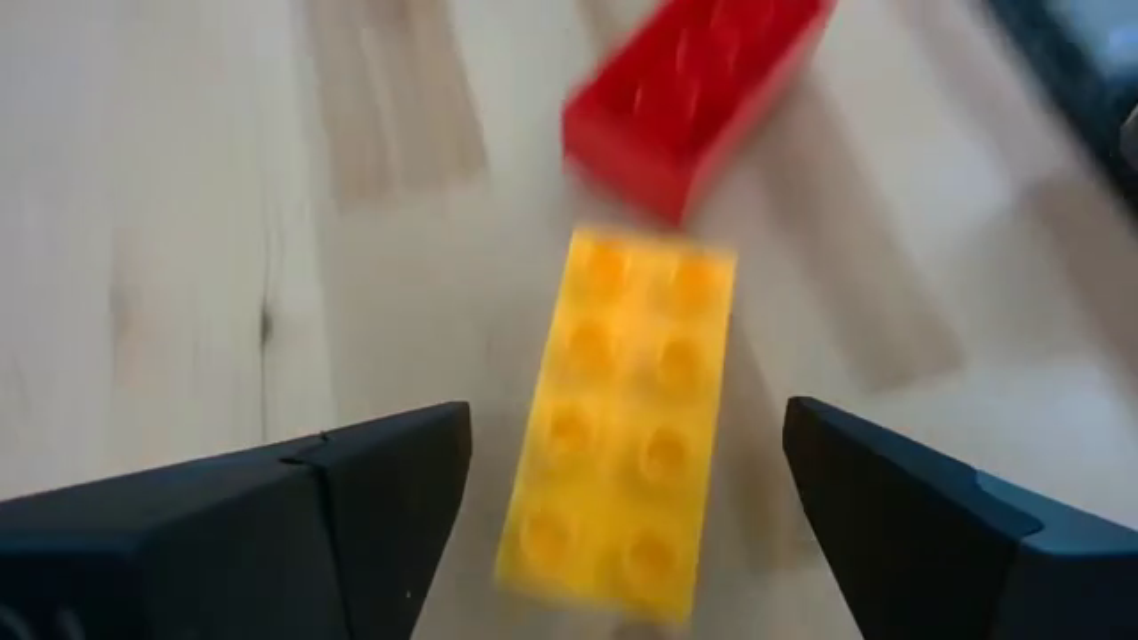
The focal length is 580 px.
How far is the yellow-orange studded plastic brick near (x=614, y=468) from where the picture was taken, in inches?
about 3.7 in
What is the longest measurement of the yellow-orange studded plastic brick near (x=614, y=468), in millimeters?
about 62 mm
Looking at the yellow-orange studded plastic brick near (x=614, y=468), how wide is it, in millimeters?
about 30 mm
